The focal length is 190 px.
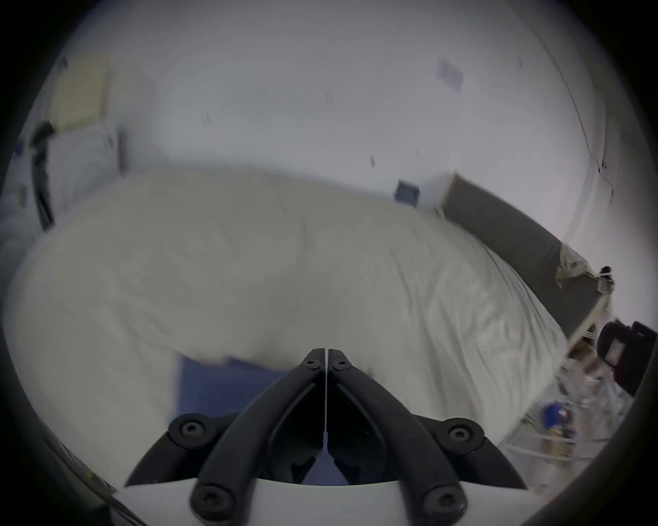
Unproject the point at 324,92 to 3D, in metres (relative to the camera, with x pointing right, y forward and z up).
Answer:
(-0.028, 0.743, 0.877)

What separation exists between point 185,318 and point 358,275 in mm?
317

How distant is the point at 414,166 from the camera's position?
1.067m

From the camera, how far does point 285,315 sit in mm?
274

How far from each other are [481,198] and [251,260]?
1.188 m

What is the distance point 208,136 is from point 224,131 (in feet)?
0.322

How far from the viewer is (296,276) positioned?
340 millimetres

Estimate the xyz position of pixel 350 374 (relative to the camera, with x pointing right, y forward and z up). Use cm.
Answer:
(0.9, 7.9, -5.0)

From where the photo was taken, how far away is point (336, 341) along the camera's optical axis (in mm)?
265

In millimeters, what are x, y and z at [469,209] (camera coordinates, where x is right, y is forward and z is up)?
(831, 935, 323)

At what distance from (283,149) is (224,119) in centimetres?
37.5

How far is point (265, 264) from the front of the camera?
0.339 meters

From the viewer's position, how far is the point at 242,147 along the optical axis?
852 mm

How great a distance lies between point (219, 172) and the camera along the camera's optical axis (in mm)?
665

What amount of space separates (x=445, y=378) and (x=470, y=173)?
1.510 meters

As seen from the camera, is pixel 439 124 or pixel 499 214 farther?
pixel 439 124

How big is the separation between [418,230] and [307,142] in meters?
0.721

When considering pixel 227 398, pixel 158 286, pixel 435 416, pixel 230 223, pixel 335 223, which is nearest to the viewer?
pixel 227 398

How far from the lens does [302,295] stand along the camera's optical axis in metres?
0.312

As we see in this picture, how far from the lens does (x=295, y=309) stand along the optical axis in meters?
0.287

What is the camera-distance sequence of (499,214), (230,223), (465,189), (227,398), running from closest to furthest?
(227,398), (230,223), (499,214), (465,189)

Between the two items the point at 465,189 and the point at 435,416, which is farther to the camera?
the point at 465,189

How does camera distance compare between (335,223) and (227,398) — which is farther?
(335,223)
